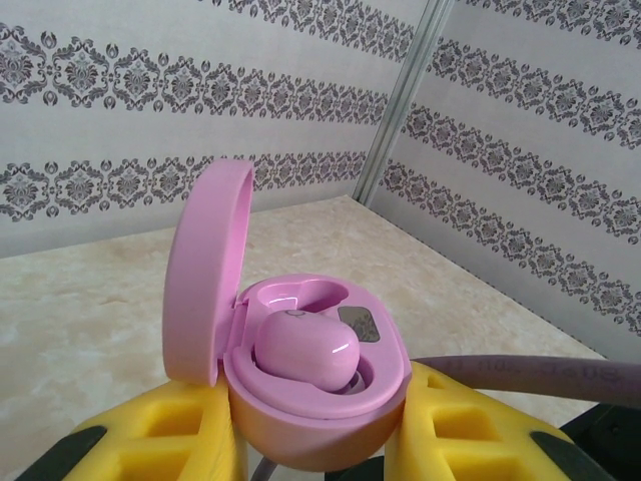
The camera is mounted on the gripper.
What length does the seated earbud @ column 303, row 346 have? Report lengths in cm. Answer in JSON.
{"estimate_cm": 2.1}
I'd like to know the width of the seated earbud @ column 303, row 346. Report lengths in cm. Answer in JSON.
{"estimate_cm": 1.3}
